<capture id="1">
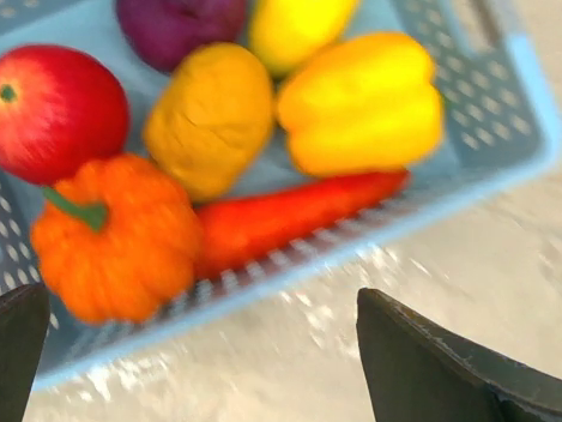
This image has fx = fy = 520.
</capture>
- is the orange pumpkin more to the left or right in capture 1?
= left
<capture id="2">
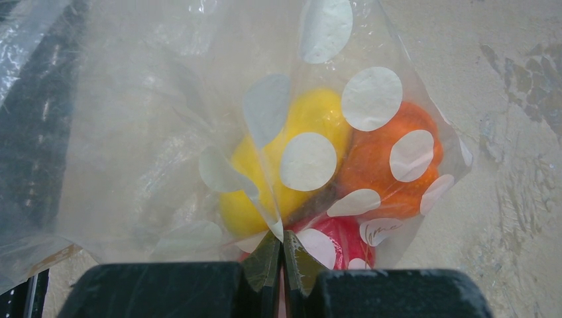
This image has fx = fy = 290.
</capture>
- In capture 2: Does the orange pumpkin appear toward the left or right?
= right
